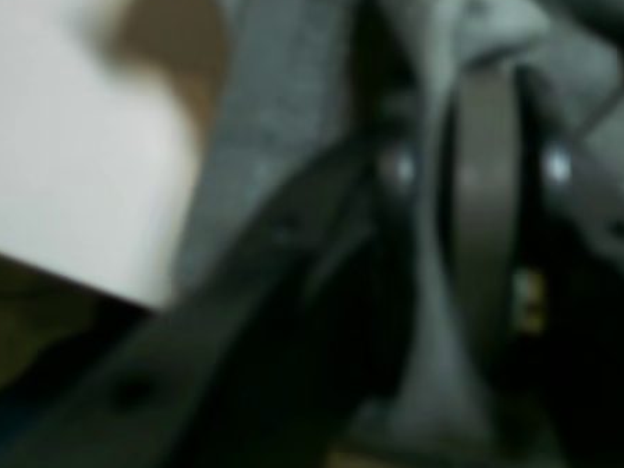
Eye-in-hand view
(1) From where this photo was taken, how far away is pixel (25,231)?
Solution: About 0.174 meters.
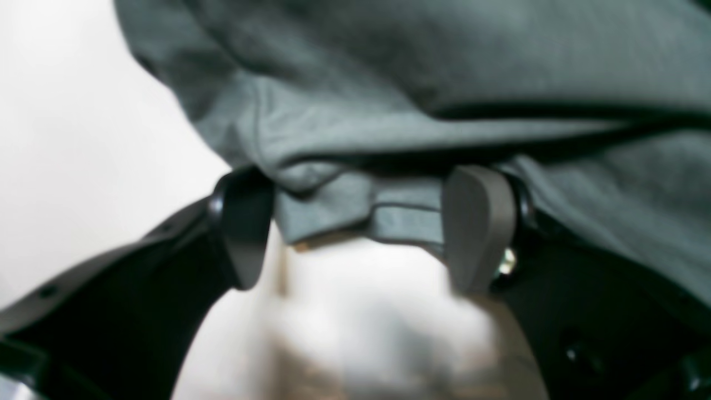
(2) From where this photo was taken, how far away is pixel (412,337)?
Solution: About 0.129 meters.
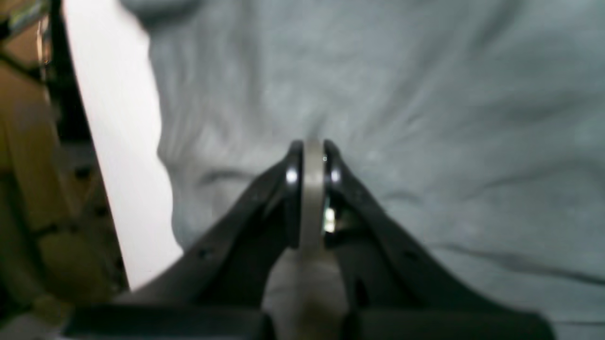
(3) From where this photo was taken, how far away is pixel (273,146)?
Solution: About 0.160 meters.
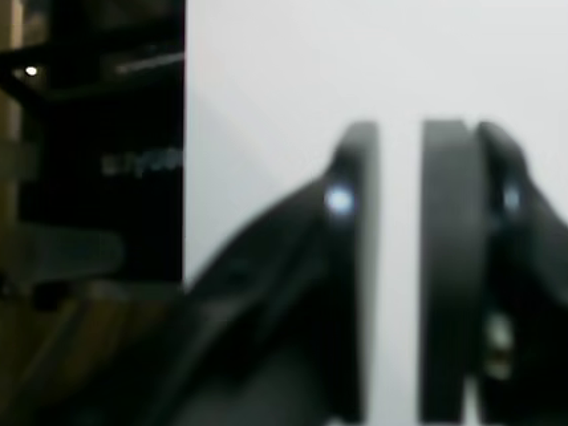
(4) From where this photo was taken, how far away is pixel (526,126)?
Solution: About 0.237 meters.
